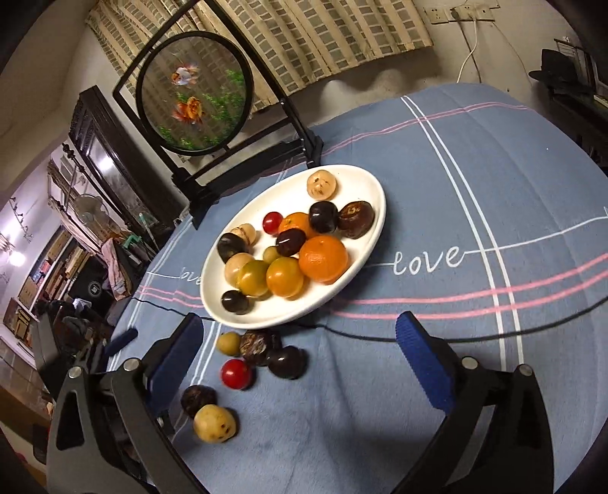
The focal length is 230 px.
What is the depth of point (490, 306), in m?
0.122
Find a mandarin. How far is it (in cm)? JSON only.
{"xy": [323, 259], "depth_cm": 20.1}
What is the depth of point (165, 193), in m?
1.496
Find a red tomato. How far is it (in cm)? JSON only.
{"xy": [236, 373], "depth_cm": 18.5}
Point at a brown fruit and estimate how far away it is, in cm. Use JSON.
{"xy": [255, 344], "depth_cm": 20.1}
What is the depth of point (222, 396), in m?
0.196
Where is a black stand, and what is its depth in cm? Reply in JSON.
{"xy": [198, 99], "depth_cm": 38.5}
